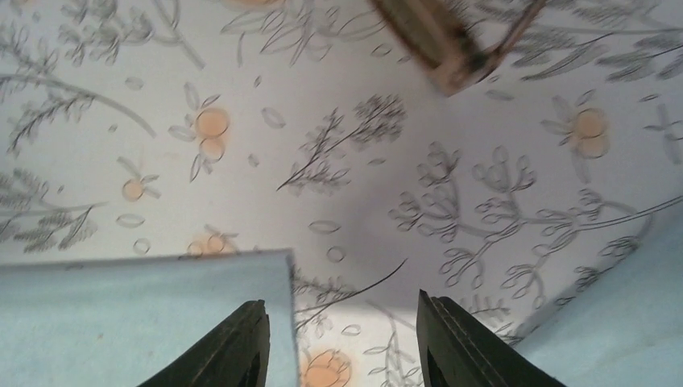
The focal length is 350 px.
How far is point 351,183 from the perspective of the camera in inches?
5.12

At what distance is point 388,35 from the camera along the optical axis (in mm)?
125

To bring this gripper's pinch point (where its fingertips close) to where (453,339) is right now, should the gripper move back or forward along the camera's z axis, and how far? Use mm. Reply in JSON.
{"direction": "back", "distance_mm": 22}

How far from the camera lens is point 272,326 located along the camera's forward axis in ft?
0.448

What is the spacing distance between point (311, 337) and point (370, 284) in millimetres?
32

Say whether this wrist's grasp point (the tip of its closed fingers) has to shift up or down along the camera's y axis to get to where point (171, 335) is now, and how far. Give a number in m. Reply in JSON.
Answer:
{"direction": "down", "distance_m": 0.023}

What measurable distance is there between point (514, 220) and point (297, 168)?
82mm

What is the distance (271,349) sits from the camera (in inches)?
5.40

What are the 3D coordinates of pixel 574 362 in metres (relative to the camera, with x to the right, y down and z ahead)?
(0.086, 0.062, 0.127)

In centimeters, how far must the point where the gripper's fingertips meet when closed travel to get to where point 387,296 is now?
4.0

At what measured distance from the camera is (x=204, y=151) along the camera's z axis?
134mm

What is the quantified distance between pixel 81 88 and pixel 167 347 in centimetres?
11.0

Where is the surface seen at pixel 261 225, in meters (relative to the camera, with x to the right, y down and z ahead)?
(-0.032, 0.011, 0.134)

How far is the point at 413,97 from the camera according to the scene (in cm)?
12.6

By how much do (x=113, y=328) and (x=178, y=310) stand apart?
0.099 feet

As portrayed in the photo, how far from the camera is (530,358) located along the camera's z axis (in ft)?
0.421

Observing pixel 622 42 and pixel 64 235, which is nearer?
pixel 622 42

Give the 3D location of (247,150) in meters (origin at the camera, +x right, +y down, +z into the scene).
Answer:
(-0.037, -0.018, 0.132)

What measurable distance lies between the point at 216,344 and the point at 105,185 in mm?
106

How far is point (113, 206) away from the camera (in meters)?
0.139

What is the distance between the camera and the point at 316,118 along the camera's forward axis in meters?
0.129

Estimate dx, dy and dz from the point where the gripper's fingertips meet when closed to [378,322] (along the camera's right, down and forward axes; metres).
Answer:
(0.012, 0.014, 0.037)

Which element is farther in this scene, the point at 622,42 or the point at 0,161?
the point at 0,161
